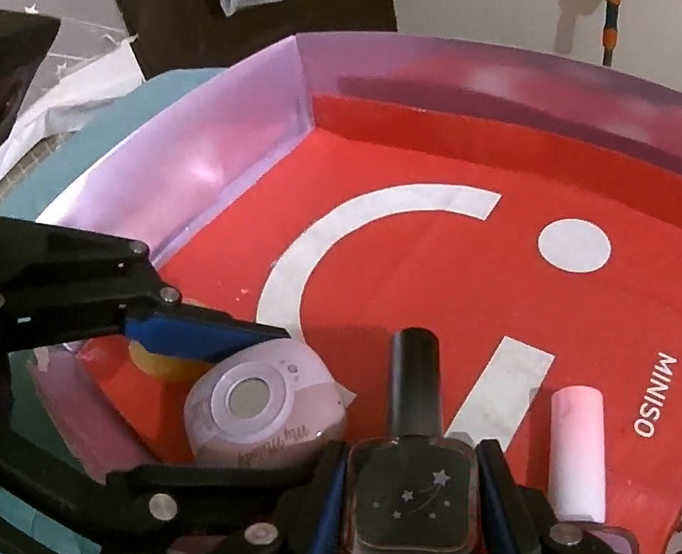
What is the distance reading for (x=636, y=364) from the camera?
0.411 ft

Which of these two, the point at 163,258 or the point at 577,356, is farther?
the point at 163,258

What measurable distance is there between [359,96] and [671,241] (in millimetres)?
189

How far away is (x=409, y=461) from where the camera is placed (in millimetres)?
102

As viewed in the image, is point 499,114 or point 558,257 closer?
point 558,257

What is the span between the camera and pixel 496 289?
16.5 centimetres

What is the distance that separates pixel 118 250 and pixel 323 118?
0.164 meters

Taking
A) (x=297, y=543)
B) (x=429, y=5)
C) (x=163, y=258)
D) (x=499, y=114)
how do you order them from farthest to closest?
(x=429, y=5), (x=163, y=258), (x=499, y=114), (x=297, y=543)

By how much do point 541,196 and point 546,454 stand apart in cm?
12.4

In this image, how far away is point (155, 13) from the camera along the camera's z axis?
2.317 ft

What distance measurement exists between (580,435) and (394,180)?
16.0 cm

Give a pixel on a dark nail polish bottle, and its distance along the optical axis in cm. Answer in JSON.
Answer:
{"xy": [410, 493], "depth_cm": 9.5}

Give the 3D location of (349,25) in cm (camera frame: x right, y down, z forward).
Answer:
(-0.4, -72.9, 111.2)

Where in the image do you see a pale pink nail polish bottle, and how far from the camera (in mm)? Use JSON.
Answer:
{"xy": [578, 461], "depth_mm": 97}

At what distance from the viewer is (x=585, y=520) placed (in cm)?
8.6

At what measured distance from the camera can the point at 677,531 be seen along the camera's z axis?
0.086 m

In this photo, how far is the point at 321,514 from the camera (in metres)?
0.081

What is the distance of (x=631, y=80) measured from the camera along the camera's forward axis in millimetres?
141

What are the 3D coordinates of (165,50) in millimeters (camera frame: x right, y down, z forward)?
(-376, -476, 764)

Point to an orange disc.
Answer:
(158, 361)
